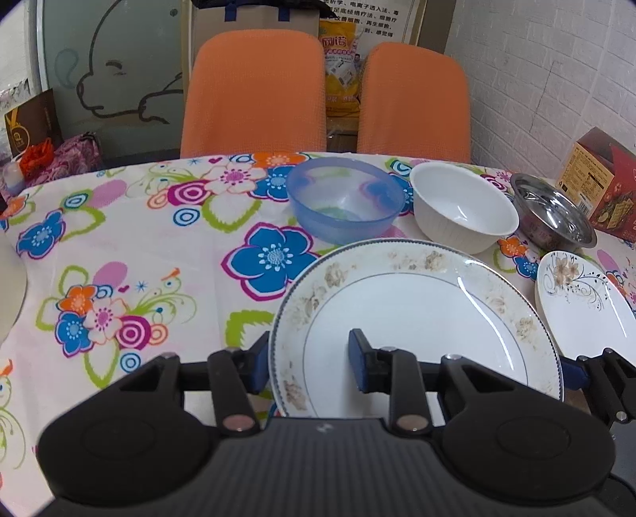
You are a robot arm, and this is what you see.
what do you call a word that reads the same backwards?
A palindrome
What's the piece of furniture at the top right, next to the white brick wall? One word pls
Chair
Tell me how far into the scene the white bowl near (463, 207) sits, measured from the camera.
30.0 centimeters
how far away is the spot at (539, 368) from the camera in this shot
13.7 centimeters
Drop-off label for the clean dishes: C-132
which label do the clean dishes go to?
The clean dishes go to C-132.
Which is further off, the spot at (164, 121) or the large white plate near (417, 318)?
the spot at (164, 121)
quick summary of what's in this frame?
A black gripper is in front of a table with a floral tablecloth, holding several bowls and plates, with two orange chairs behind it.
